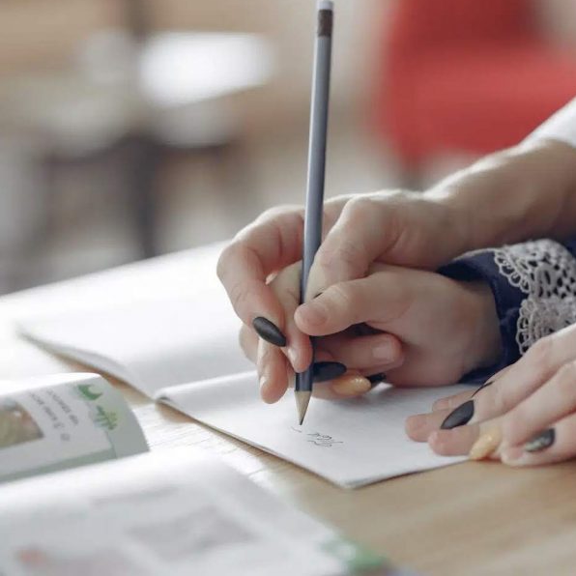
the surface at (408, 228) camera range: 917 mm
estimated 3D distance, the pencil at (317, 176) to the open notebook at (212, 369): 121 mm
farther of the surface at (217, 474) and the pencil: the pencil
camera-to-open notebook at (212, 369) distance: 935 mm
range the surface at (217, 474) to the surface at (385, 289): 143 mm
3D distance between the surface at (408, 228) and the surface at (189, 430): 137 mm
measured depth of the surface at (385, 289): 867 mm
